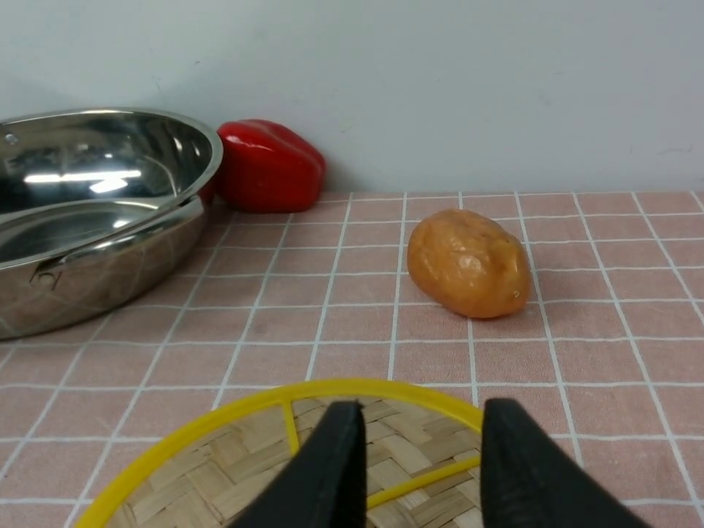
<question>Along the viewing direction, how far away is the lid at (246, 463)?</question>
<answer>approx. 0.287 metres</answer>
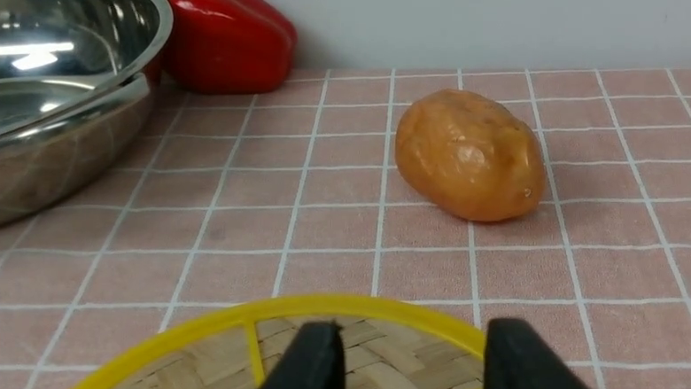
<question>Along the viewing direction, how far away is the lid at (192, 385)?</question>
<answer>approx. 0.296 metres</answer>
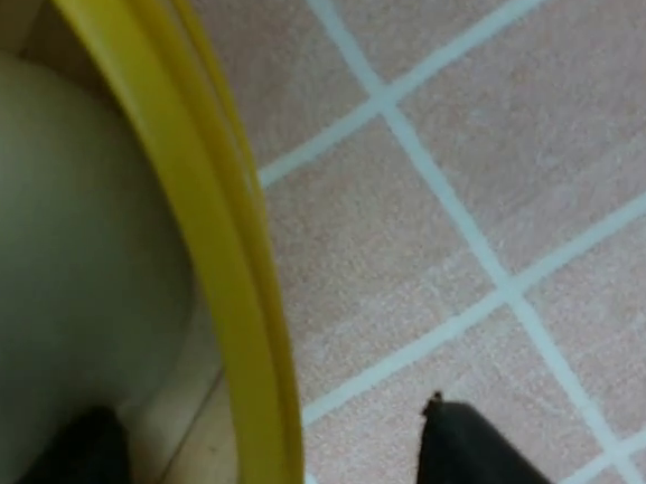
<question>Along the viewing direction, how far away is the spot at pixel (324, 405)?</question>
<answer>approx. 0.163 metres</answer>
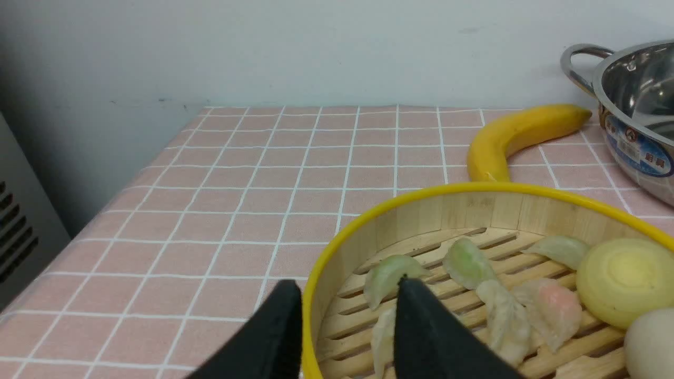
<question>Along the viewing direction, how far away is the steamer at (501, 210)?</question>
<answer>approx. 0.331 metres</answer>
